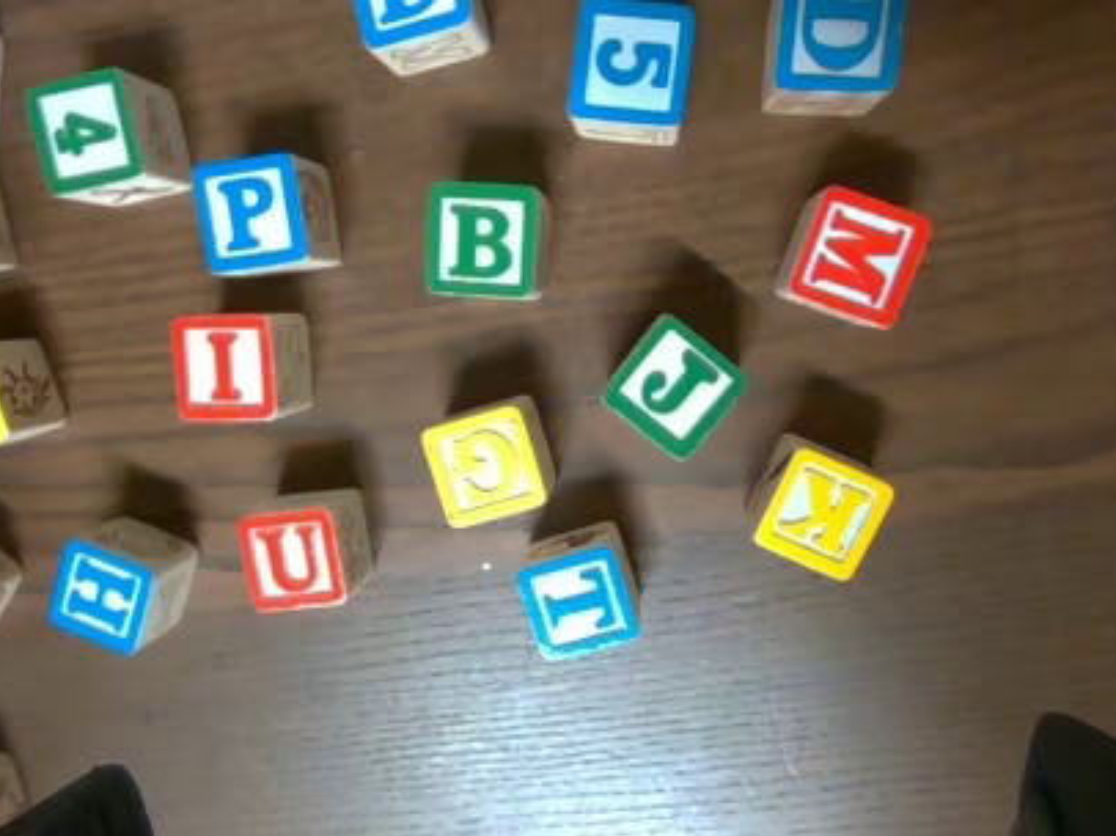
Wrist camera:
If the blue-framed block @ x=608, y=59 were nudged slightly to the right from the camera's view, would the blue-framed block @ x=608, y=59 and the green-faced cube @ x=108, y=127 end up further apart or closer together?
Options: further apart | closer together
further apart
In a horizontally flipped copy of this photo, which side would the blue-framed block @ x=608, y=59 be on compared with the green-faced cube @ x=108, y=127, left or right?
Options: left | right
left
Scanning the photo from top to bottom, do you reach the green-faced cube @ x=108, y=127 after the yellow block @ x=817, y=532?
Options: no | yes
no
